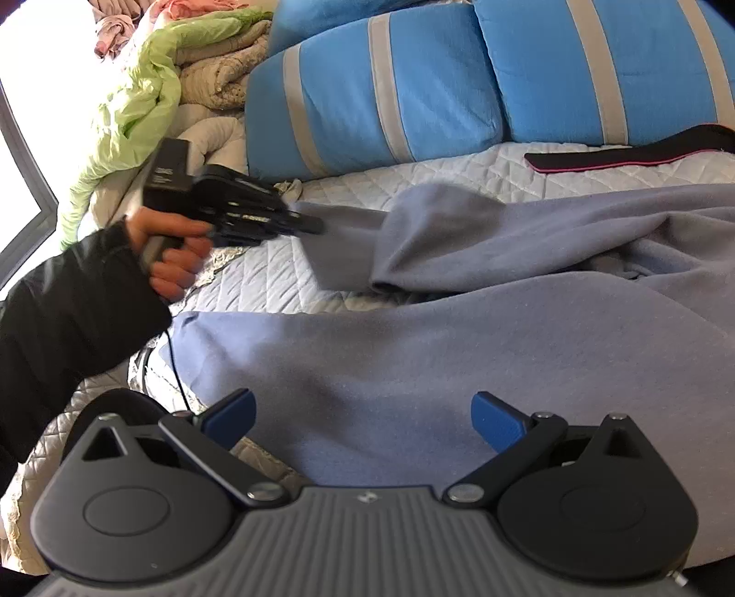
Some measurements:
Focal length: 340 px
estimated depth of the spot at column 369, row 294 ... 33.8 cm
viewer distance to the spot at column 485, row 217 ... 30.9 cm
measured depth of the spot at column 363, row 258 ... 33.0 cm
closer: the spot at column 462, row 200 or the spot at column 551, row 363 ... The spot at column 551, row 363
the spot at column 245, row 251 z-depth ... 59.4 cm
the spot at column 523, row 330 camera distance ... 20.5 cm
d(the spot at column 485, row 217, the spot at column 369, row 294) ... 13.8 cm
